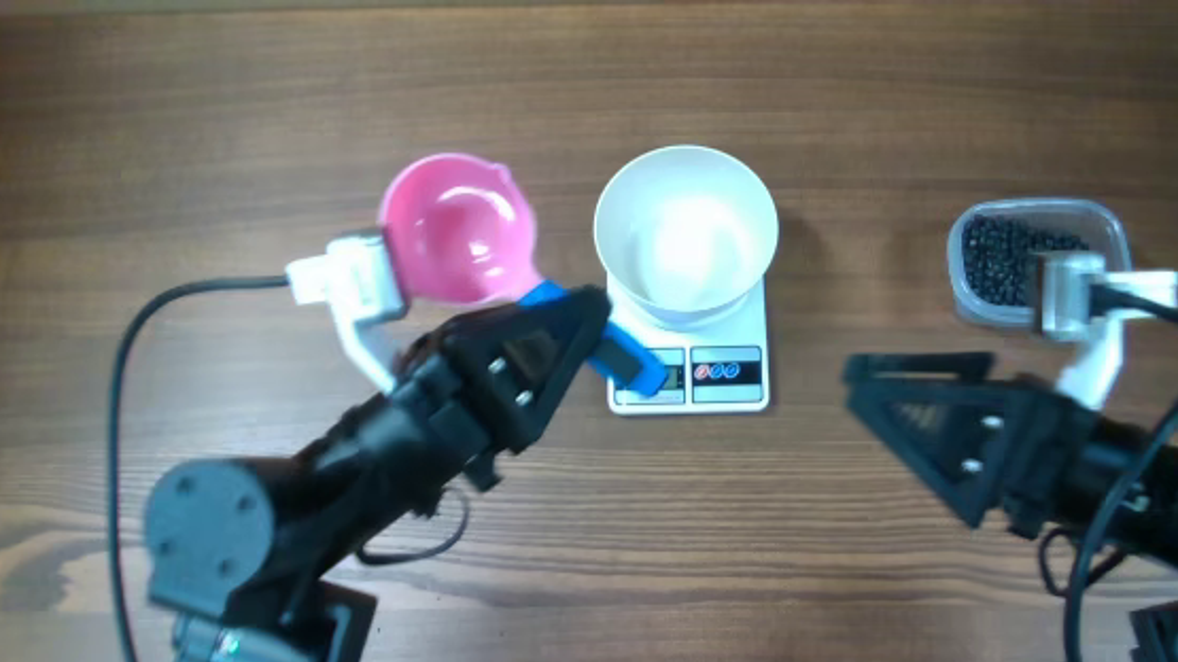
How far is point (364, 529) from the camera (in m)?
0.473
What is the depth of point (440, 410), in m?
0.433
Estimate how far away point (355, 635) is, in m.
0.480
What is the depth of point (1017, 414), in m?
0.412
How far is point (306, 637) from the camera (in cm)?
46.0
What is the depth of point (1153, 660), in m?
0.447
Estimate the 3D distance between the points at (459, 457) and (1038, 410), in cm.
25.4
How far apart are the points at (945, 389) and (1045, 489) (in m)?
0.063
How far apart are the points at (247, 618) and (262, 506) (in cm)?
5.5
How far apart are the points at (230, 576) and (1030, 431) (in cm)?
33.5
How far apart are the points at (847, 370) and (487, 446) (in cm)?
19.9
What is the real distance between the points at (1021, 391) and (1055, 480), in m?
0.048
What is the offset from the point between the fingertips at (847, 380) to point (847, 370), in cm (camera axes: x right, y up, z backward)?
0.8, 0.6, -4.3
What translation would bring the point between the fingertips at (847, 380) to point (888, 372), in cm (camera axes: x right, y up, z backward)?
2.9, 0.5, -4.0
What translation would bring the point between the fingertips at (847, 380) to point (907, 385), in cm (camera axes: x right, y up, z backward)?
1.6, -0.2, 5.4
